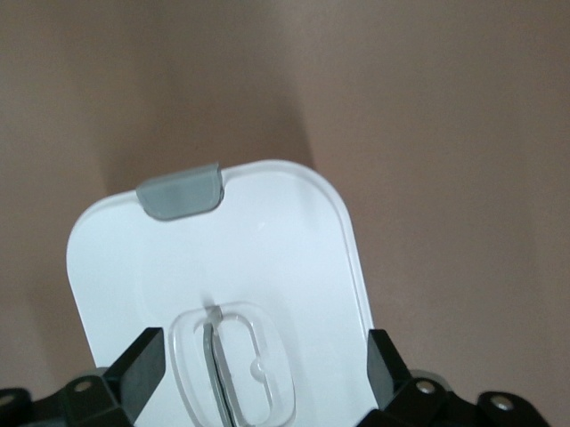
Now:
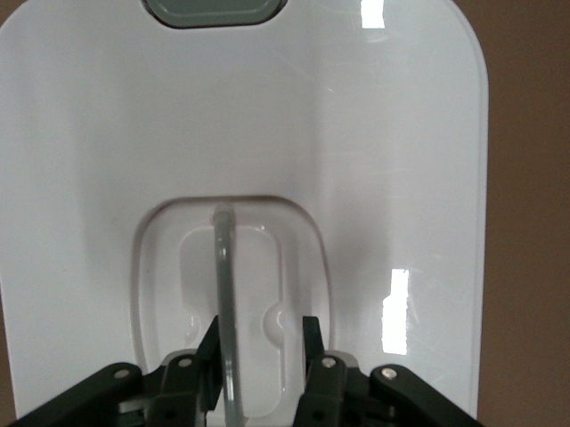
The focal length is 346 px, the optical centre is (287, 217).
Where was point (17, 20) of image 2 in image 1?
[81, 233]
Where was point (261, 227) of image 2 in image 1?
[236, 318]
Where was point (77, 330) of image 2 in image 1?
hidden
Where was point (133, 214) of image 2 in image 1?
[164, 323]
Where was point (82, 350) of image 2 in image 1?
[152, 403]
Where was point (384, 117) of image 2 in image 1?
[291, 249]
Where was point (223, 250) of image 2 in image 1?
[219, 335]
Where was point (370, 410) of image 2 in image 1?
on the gripper
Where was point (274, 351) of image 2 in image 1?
[260, 385]
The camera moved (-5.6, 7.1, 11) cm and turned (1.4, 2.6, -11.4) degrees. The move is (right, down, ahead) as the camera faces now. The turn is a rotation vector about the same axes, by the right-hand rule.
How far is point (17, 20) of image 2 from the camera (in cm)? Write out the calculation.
Same point in image 1: (81, 233)
Lens distortion: small
Corrected for the turn = (81, 233) rotated by (-1.4, -2.6, 11.4) degrees = (59, 198)
Parallax in y = 198 - 20 = 178 px
Pixels from centre = 198 - 217 = -19 px
Depth = (focal length × move down - pixels from centre × move ahead) / parallax = (346 × 7.1 - (-19) × 11) / 178 = (2456.6 - (-209)) / 178 = 2665.6 / 178 = 15.0 cm
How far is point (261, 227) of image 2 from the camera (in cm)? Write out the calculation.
Same point in image 1: (236, 318)
Lens distortion: small
Corrected for the turn = (236, 318) rotated by (-1.4, -2.6, 11.4) degrees = (199, 314)
Parallax in y = 314 - 227 = 87 px
Pixels from centre = 314 - 217 = 97 px
Depth = (focal length × move down - pixels from centre × move ahead) / parallax = (346 × 7.1 - 97 × 11) / 87 = (2456.6 - 1067) / 87 = 1389.6 / 87 = 16.0 cm
